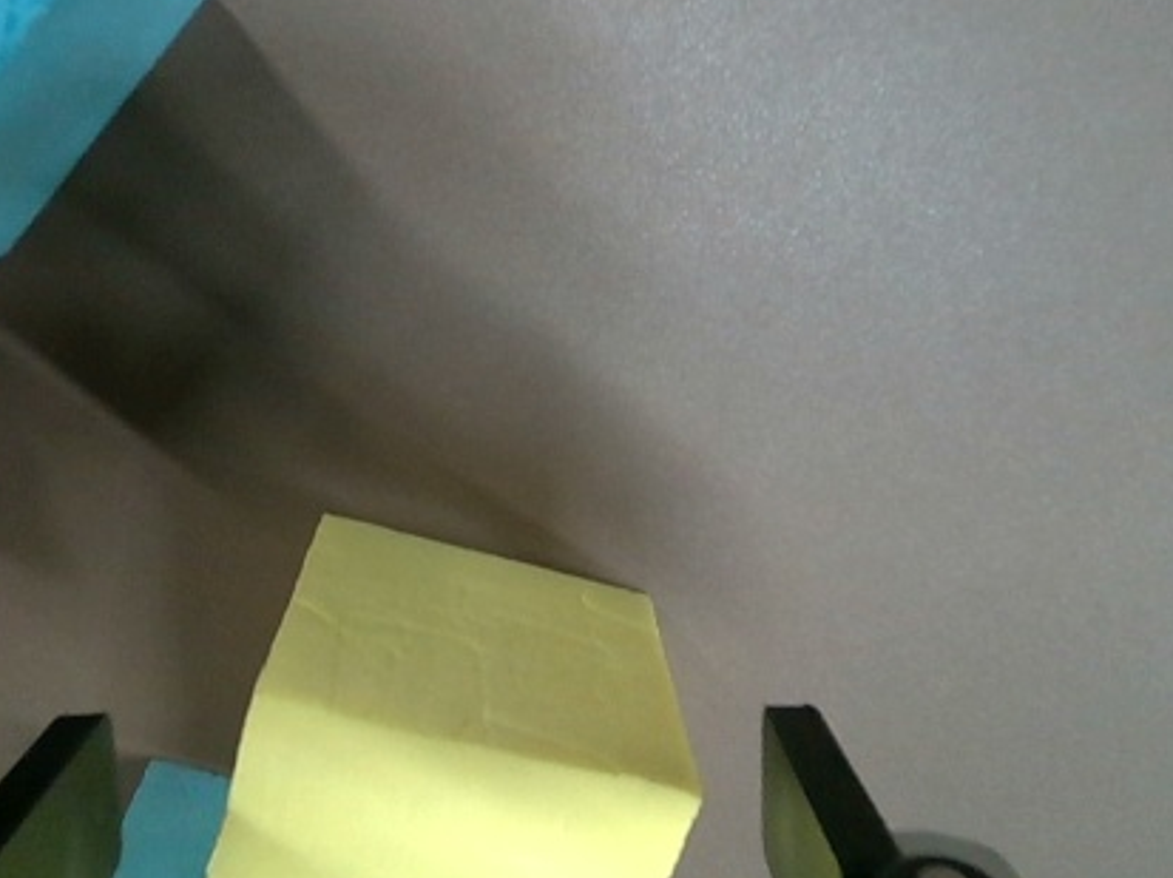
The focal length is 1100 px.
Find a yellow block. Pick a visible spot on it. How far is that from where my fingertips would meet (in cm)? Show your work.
Where the fingertips would meet: pixel (443, 723), depth ≈ 16.4 cm
Yellow block: pixel (467, 794), depth ≈ 13.5 cm
Ahead = object depth - fingertip depth = 13.5 - 16.4 = -2.9 cm
Right of the fingertips ≈ 0.5 cm
Down from the fingertips ≈ -0.2 cm
Distance = √(ahead² + right² + down²) = √((-2.9)² + 0.5² + (-0.2)²) = 2.9 cm
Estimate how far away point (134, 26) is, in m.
0.15
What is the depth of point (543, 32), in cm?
17.9
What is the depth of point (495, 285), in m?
0.19
